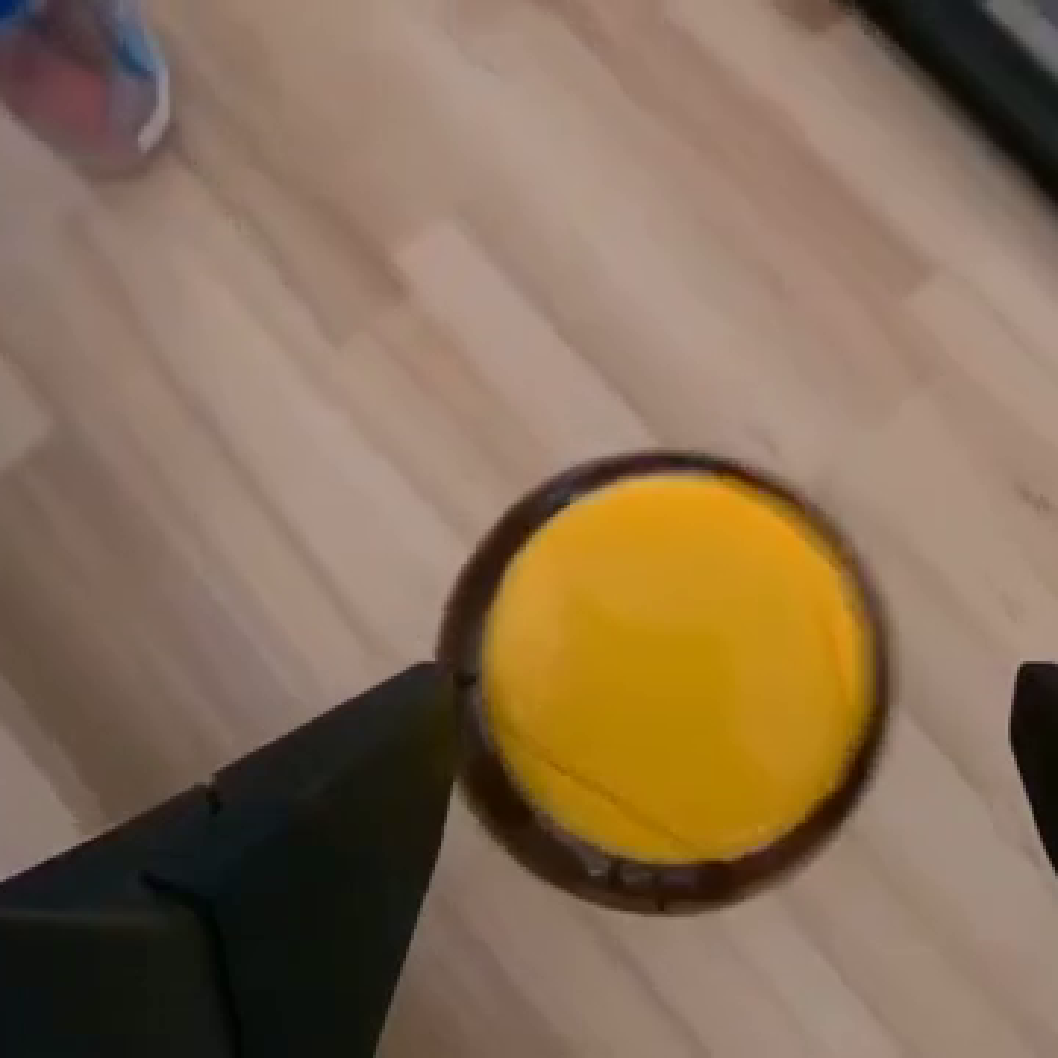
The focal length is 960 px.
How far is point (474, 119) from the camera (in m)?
0.274
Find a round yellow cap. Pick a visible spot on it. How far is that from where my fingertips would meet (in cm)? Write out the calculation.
Where the fingertips would meet: pixel (751, 703), depth ≈ 10.9 cm
Round yellow cap: pixel (680, 630), depth ≈ 11.5 cm
Ahead = object depth - fingertip depth = 11.5 - 10.9 = 0.6 cm
Right of the fingertips ≈ -0.8 cm
Down from the fingertips ≈ -0.8 cm
Total distance = sqrt(ahead^2 + right^2 + down^2) = sqrt(0.6^2 + (-0.8)^2 + (-0.8)^2) = 1.3 cm
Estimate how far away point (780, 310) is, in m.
0.266
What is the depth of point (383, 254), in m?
0.265
